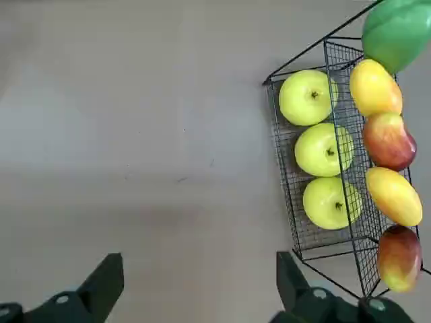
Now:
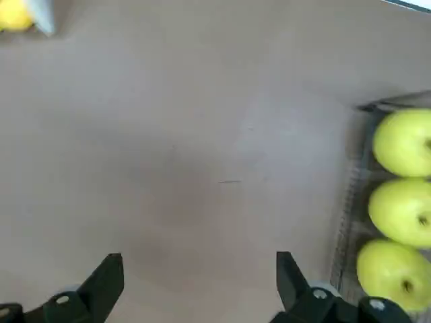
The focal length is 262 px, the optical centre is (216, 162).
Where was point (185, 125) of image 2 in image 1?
[128, 147]
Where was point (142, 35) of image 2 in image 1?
[63, 84]
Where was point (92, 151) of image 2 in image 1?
[55, 198]
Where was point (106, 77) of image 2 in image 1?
[44, 129]
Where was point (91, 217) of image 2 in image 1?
[75, 255]
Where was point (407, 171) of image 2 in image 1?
[307, 120]
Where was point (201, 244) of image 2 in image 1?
[178, 241]
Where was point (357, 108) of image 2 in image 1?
[261, 84]
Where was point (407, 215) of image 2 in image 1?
[319, 154]
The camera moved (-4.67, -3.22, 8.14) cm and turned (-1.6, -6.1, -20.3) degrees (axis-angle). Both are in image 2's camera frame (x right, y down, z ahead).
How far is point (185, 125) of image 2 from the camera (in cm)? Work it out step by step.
Match in image 1: (128, 147)
Lens distortion: small
Without the rotation = (128, 147) rotated by (1.6, 6.1, 20.3) degrees = (169, 116)
Disparity in x = 169 − 185 = -16 px
Pixels from centre = 169 − 216 = -47 px
Depth = (focal length × move right − pixels from centre × move ahead) / disparity = (262 × (-4.67) − (-47) × 8.14) / (-16) = (-1223.54 − (-382.58)) / (-16) = -840.96 / (-16) = 52.6 cm
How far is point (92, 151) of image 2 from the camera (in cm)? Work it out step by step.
Match in image 1: (55, 198)
Lens distortion: small
Without the rotation = (55, 198) rotated by (1.6, 6.1, 20.3) degrees = (90, 139)
Disparity in y = 139 − 151 = -12 px
Pixels from centre = 139 − 162 = -23 px
Depth = (focal length × move down − pixels from centre × move ahead) / disparity = (262 × (-3.22) − (-23) × 8.14) / (-12) = (-843.64 − (-187.22)) / (-12) = -656.42 / (-12) = 54.7 cm
